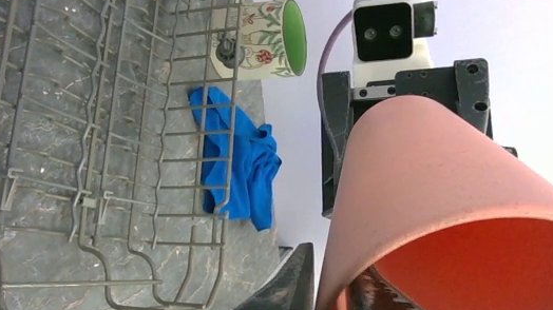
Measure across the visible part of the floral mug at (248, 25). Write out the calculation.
Real size ≈ 13.5 cm
Edge pixels: (211, 25), (304, 25)
Size in pixels = 304 - 211 = 93 px
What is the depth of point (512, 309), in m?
0.146
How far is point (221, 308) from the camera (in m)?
0.595
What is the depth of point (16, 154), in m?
0.299
